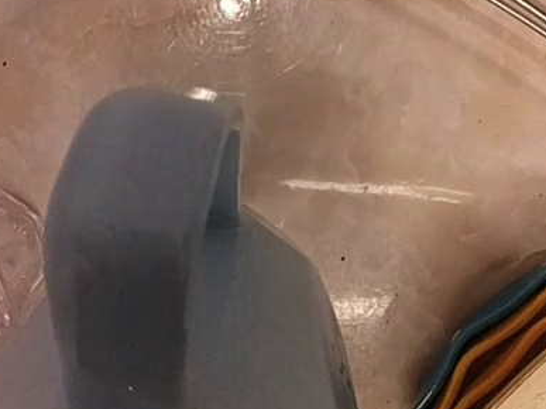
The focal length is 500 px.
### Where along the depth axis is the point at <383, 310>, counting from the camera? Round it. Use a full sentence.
The distance between the lens and the point at <383, 310> is 23 centimetres.

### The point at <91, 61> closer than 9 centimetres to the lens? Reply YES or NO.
NO.

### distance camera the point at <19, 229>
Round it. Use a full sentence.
The camera is separated from the point at <19, 229> by 22 centimetres.

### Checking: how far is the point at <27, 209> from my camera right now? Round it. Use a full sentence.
The camera is separated from the point at <27, 209> by 21 centimetres.

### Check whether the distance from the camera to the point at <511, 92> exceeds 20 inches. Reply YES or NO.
NO.

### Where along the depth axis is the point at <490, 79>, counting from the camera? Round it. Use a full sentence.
Measured from the camera, the point at <490, 79> is 20 centimetres away.

